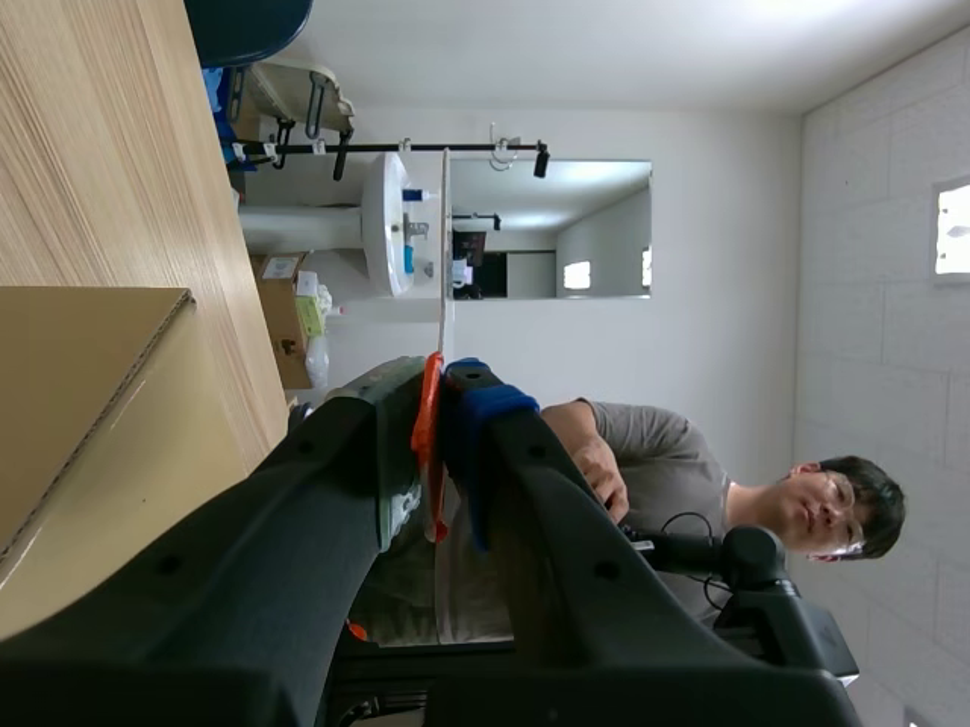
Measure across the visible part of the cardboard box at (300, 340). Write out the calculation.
Actual span ≈ 48.3 cm
Endpoints: (280, 255), (311, 386)
Apparent span = √((311 - 280)² + (386 - 255)²) = 135 px
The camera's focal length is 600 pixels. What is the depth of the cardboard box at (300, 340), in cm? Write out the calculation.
Distance = focal length · actual span / apparent span = 600 · 48.3 / 135 = 214.7 cm
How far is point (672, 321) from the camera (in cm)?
249.7
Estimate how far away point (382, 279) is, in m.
2.159
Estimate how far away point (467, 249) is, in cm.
264.3
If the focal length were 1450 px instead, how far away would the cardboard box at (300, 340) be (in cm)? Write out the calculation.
Distance = focal length · actual span / apparent span = 1450 · 48.3 / 135 = 518.8 cm
